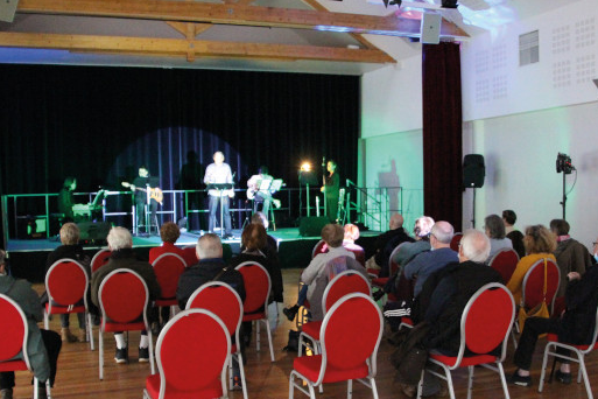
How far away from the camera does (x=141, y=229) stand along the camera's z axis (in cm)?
1444

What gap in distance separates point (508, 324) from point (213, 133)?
41.0 feet

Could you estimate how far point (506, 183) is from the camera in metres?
12.2

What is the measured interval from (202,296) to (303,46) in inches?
400

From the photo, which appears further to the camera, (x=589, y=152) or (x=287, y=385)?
(x=589, y=152)

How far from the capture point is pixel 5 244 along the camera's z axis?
475 inches

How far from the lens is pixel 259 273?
5.62m

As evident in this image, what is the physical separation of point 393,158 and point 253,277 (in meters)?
10.5

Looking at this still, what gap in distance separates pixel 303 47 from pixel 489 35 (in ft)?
11.8

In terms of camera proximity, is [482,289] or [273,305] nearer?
[482,289]

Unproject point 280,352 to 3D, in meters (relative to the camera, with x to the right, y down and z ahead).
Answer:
(-0.16, 1.33, 6.26)

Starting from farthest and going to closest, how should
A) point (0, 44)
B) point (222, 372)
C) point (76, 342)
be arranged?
point (0, 44) > point (76, 342) > point (222, 372)

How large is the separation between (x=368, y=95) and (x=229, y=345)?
13.5 meters

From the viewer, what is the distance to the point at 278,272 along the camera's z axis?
5864 mm

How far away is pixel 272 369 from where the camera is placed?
18.8ft

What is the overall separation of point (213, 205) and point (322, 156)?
437cm

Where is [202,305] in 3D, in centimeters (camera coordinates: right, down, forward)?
(-62, 67, 460)

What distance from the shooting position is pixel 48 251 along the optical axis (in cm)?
1107

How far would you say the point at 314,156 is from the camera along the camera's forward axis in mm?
16935

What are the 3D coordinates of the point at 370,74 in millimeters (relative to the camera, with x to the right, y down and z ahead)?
(1626, -2853, 16615)

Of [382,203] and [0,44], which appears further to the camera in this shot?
[382,203]

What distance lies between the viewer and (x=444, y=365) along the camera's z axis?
168 inches

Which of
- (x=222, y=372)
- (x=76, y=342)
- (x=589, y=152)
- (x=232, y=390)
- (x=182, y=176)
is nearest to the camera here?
(x=222, y=372)
